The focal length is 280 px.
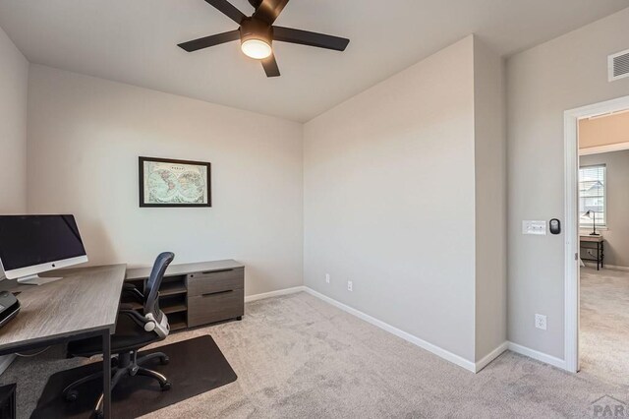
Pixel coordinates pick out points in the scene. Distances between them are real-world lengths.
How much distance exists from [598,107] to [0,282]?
4530 mm

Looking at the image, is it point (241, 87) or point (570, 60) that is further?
point (241, 87)

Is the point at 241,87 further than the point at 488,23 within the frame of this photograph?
Yes

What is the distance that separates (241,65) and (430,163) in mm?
2009

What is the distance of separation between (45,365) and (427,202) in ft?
11.5

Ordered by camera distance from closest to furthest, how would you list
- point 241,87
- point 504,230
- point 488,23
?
point 488,23 < point 504,230 < point 241,87

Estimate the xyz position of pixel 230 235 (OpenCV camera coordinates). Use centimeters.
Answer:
(-113, 35, 374)

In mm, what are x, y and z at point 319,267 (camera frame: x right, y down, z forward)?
(78, 832, 4027)

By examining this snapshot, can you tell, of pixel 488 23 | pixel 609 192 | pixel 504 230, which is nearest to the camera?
pixel 488 23

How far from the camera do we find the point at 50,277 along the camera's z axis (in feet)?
7.52

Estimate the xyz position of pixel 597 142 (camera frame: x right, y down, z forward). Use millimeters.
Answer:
(3995, -952, 3936)

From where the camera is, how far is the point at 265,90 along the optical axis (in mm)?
3229

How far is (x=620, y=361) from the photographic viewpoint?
7.45 feet

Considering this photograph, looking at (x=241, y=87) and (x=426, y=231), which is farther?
(x=241, y=87)

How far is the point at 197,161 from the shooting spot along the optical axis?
3.47 metres

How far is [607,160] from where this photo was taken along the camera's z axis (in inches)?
216

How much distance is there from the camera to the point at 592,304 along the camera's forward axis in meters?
3.55

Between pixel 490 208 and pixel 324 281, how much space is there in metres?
2.31

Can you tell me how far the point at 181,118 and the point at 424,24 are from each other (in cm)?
279

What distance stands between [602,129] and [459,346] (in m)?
3.96

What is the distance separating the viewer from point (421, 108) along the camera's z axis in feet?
8.50

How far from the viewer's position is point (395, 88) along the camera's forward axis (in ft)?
9.33

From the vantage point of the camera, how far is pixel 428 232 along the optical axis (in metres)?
2.54
